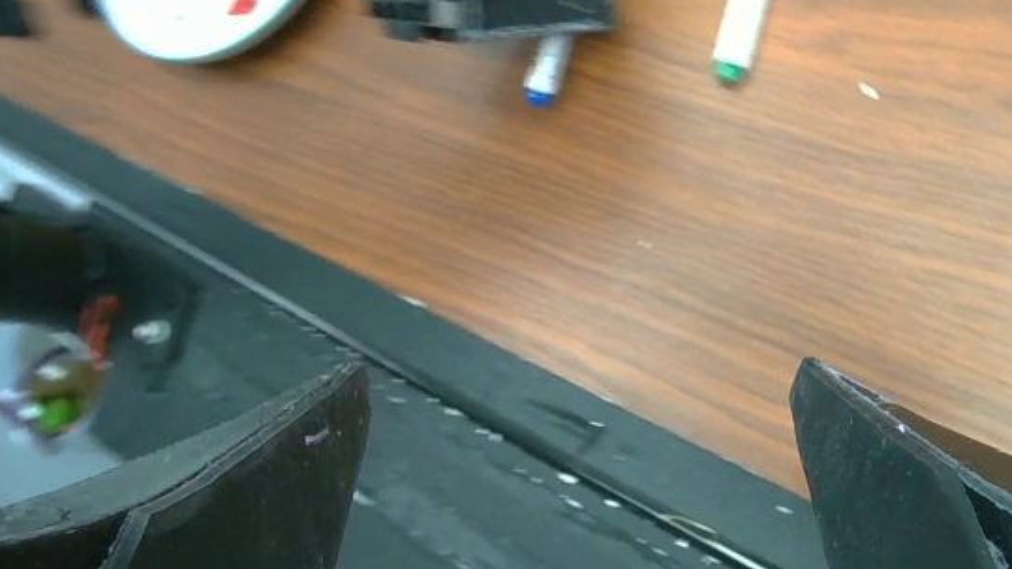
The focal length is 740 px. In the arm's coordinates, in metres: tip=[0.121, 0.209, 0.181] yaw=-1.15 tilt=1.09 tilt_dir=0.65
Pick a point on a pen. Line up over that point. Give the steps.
Pen: at (558, 47)
Going straight down, the gripper lands at: (747, 399)
Error right in the picture ≈ -0.078 m
Error up in the picture ≈ 0.162 m
Picture right, in the arm's axes = (cos(yaw), sin(yaw)) = (cos(-1.15), sin(-1.15)) = (0.408, -0.913)
Picture up, in the arm's axes = (-sin(yaw), cos(yaw)) = (0.913, 0.408)
Move = error right × picture right + error up × picture up = -0.078 × (0.408, -0.913) + 0.162 × (0.913, 0.408) = (0.116, 0.137) m
New position = tip + move = (0.121, 0.209) + (0.116, 0.137) = (0.237, 0.346) m
Length of the move = √(0.116² + 0.137²) = 0.180 m
Lined up already (within 0.02 m)? 0.180 ≥ 0.02, so no
